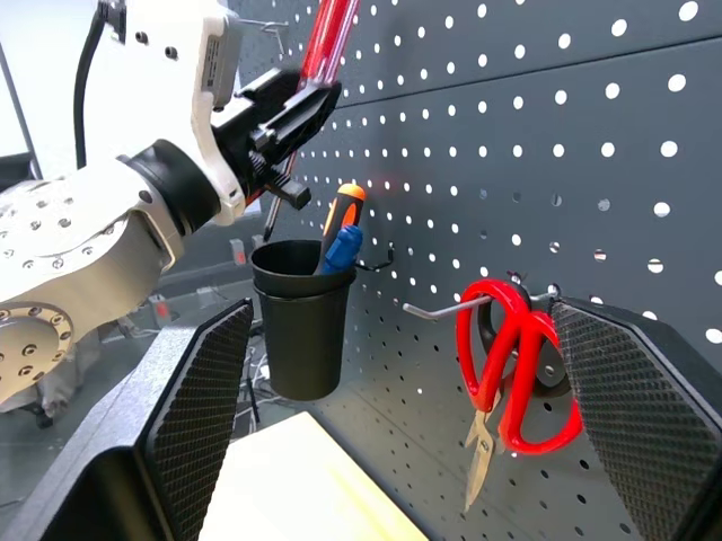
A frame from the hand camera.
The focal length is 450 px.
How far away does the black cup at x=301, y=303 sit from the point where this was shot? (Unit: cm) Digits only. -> 32.2
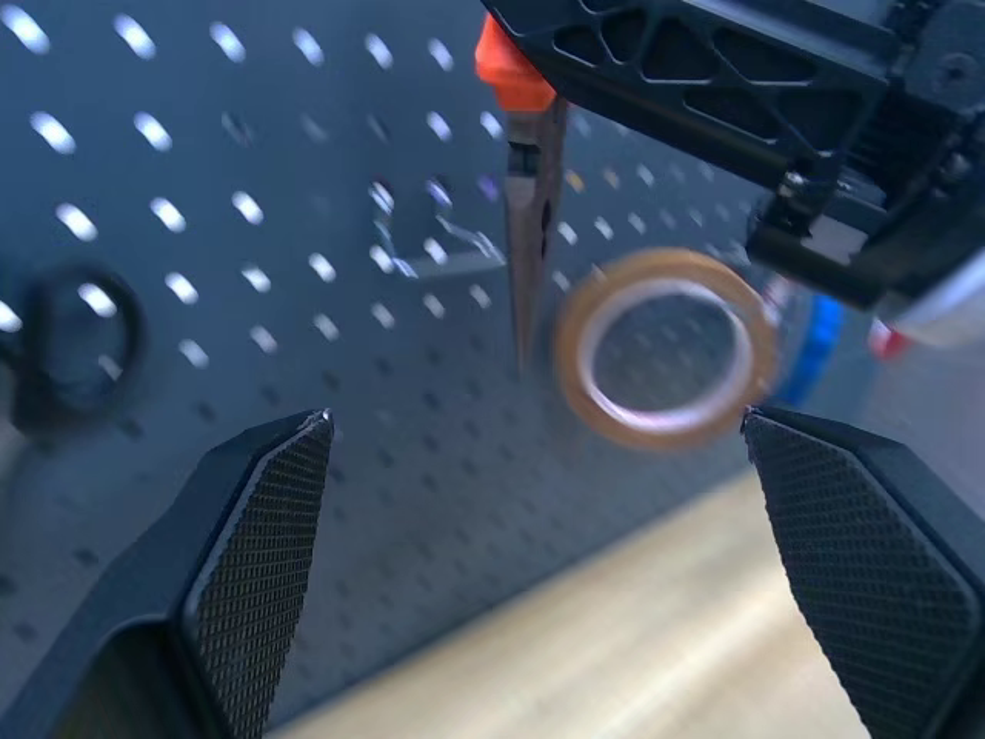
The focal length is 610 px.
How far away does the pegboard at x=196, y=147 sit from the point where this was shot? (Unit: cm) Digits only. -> 17.5
